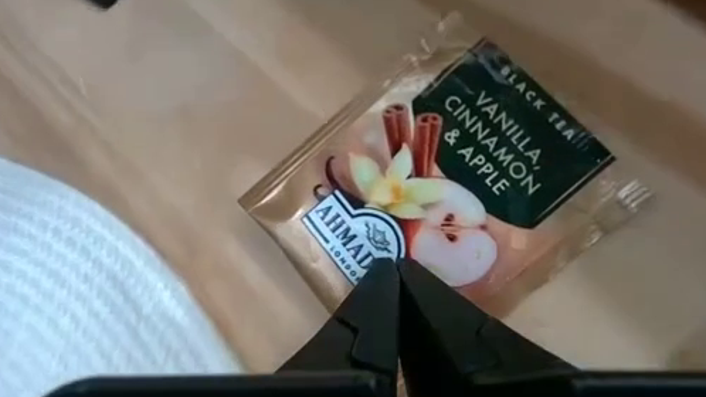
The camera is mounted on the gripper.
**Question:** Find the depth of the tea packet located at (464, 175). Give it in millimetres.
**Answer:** 96 mm.

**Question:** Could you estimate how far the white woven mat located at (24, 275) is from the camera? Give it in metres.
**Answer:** 0.113 m.

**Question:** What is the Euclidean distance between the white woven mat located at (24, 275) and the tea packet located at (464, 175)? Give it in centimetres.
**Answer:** 10.9 cm.

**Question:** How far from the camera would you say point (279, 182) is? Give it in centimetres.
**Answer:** 10.1 cm.

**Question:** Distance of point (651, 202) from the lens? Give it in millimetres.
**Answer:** 87 mm.

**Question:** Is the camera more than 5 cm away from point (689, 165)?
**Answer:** Yes.

